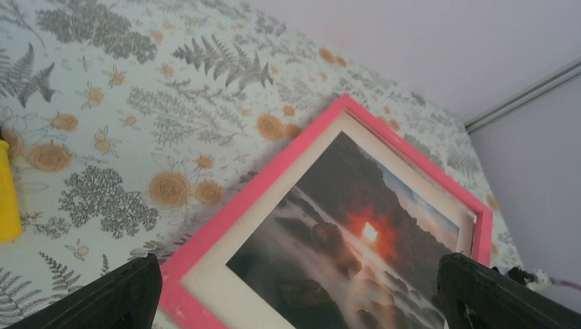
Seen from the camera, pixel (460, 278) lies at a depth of 8.2 cm.
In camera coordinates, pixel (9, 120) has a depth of 25.8 cm.
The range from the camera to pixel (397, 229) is 45.3 cm.
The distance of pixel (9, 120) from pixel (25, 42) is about 9.4 cm.
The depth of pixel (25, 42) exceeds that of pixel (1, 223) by 8.0 cm.
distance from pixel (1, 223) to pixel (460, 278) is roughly 29.1 cm
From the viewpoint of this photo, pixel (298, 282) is 33.1 cm away.
